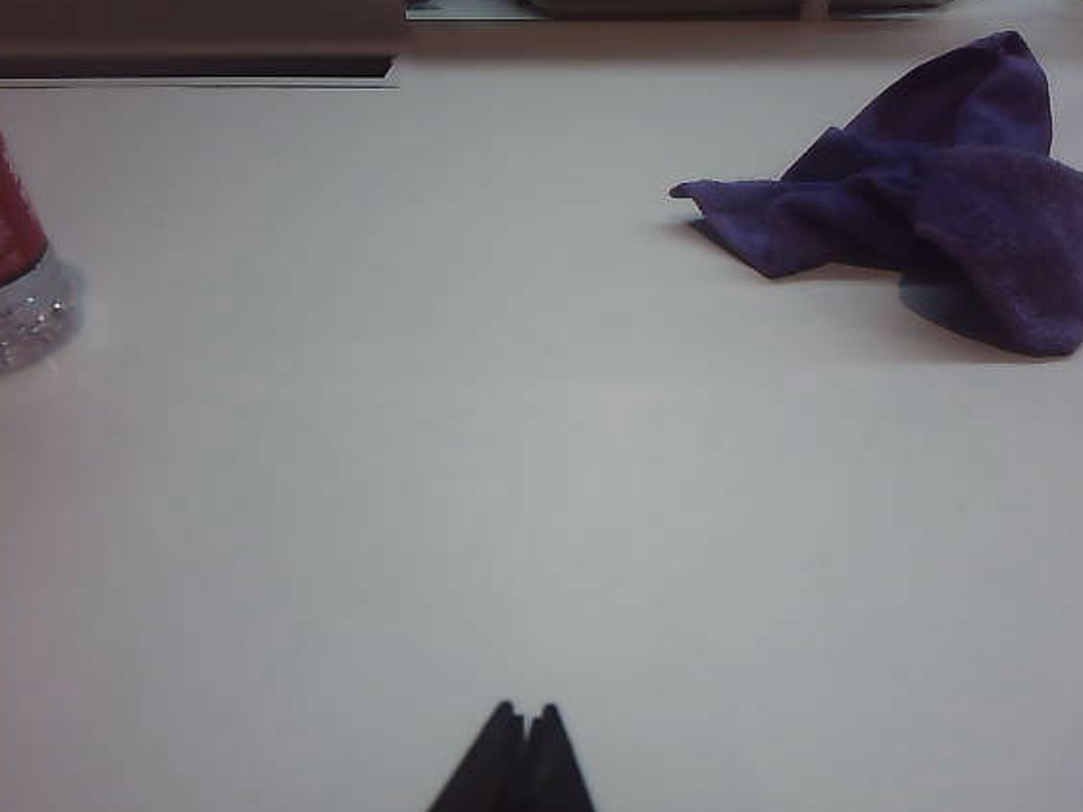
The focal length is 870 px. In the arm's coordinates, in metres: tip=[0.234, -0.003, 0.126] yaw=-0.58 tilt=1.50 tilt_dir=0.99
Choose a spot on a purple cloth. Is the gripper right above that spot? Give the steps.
Purple cloth: pixel (939, 203)
Spot straight below the gripper: below the picture
Gap right in the picture ≈ 0.134 m
Gap up in the picture ≈ 0.279 m
Picture right, in the arm's axes = (cos(yaw), sin(yaw)) = (cos(-0.58), sin(-0.58)) = (0.836, -0.548)
Picture up, in the arm's axes = (-sin(yaw), cos(yaw)) = (0.548, 0.836)
Move = gap right × picture right + gap up × picture up = 0.134 × (0.836, -0.548) + 0.279 × (0.548, 0.836) = (0.265, 0.160) m
Goal = tip + move = (0.234, -0.003) + (0.265, 0.160) = (0.499, 0.157) m
Length of the move = √(0.265² + 0.160²) = 0.310 m
Lined up (within 0.02 m)? 0.310 ≥ 0.02, so no
